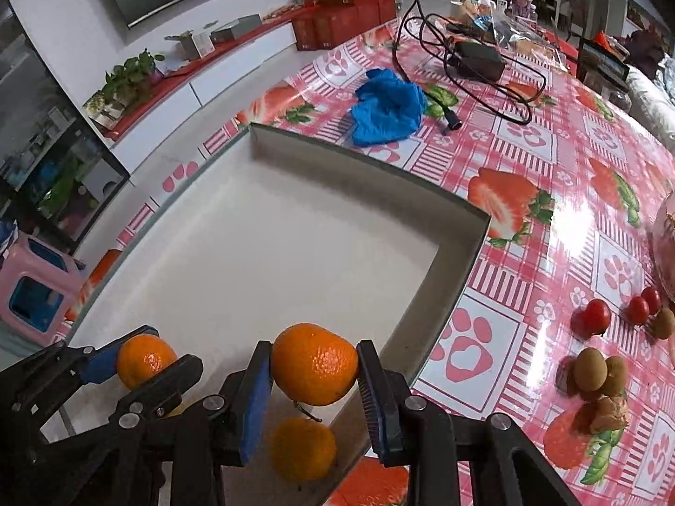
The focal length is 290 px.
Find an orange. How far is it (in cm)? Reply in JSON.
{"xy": [313, 364], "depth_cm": 9.8}
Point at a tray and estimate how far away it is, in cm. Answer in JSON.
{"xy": [290, 228], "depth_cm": 20.5}
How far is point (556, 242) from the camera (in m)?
0.16
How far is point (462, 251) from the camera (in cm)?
16.5
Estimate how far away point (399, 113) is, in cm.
23.4
